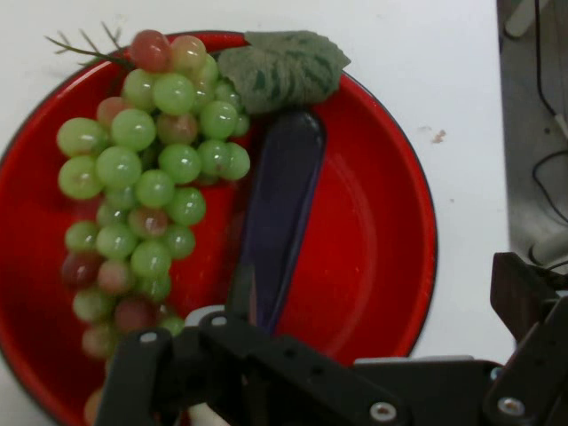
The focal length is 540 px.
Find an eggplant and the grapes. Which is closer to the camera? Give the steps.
Eggplant: pixel (280, 213), depth: about 29.5 cm
Grapes: pixel (145, 194), depth: about 25.4 cm
Depths: 25.4 < 29.5
Closer: grapes
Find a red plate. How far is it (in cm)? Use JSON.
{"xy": [373, 248], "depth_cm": 32.4}
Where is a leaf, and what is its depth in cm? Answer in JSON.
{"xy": [280, 69], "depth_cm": 30.6}
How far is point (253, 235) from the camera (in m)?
0.29
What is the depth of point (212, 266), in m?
0.31
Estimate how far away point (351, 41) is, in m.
0.38
